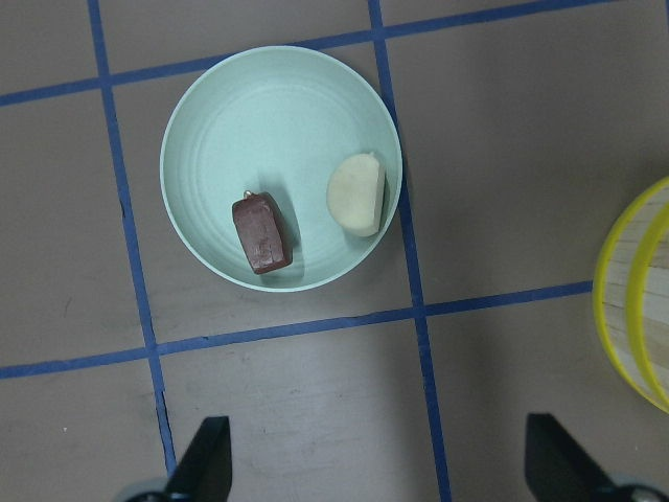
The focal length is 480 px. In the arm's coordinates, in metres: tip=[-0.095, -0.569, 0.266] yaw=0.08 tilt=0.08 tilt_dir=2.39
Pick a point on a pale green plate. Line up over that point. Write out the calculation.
Pale green plate: pixel (270, 120)
Where the gripper would land: (367, 303)
Gap right in the picture ~ -0.083 m
Gap up in the picture ~ 0.159 m
Picture right, in the arm's axes = (cos(yaw), sin(yaw)) = (cos(0.08), sin(0.08)) = (0.997, 0.080)
Picture up, in the arm's axes = (-sin(yaw), cos(yaw)) = (-0.080, 0.997)
Move = gap right * picture right + gap up * picture up = -0.083 * (0.997, 0.080) + 0.159 * (-0.080, 0.997) = (-0.095, 0.152) m
Goal = tip + move = (-0.095, -0.569) + (-0.095, 0.152) = (-0.190, -0.417) m
Length of the move = sqrt((-0.095)**2 + 0.152**2) = 0.179 m
Already lined up (within 0.02 m)? 0.179 >= 0.02, so no
